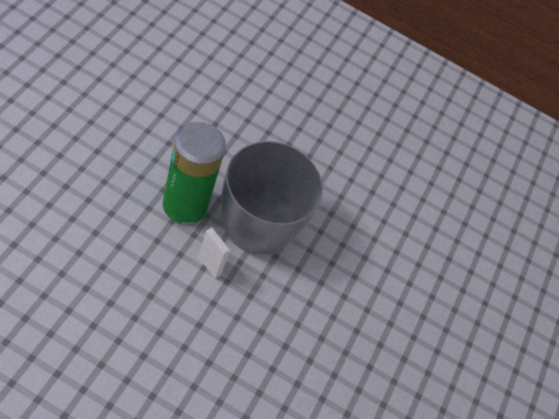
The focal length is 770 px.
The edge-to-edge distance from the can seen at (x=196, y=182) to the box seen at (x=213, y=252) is 0.038 metres.
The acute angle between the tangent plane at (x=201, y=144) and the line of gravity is 90 deg.
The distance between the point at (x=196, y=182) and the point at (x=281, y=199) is 0.149 metres.
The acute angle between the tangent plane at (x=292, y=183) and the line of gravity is 8 deg.
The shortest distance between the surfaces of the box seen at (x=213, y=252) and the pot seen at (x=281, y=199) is 0.026 metres.
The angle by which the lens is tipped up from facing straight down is 34 deg.
